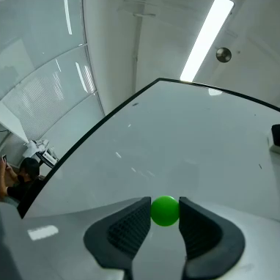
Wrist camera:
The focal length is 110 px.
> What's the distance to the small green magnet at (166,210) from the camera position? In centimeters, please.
9.4 centimeters
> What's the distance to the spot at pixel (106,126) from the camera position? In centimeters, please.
33.3 centimeters
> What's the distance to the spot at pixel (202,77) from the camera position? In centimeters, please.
160.3 centimeters
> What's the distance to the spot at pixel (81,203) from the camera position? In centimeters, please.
19.9 centimeters
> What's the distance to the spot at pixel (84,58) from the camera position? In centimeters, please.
177.7 centimeters
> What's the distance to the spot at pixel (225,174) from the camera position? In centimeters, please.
15.1 centimeters
